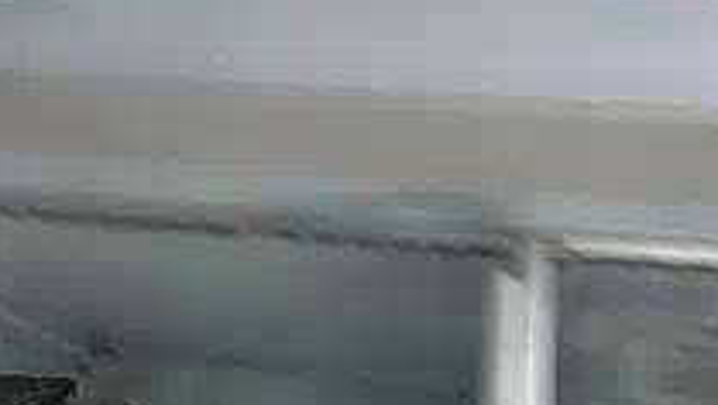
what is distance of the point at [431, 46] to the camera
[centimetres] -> 19.3 centimetres
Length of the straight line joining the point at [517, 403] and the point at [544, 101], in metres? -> 0.078 metres
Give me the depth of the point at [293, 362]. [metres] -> 0.507 metres
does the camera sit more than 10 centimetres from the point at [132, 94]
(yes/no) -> Yes
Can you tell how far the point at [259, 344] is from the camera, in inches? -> 18.6 inches
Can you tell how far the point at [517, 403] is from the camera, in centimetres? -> 19.7 centimetres
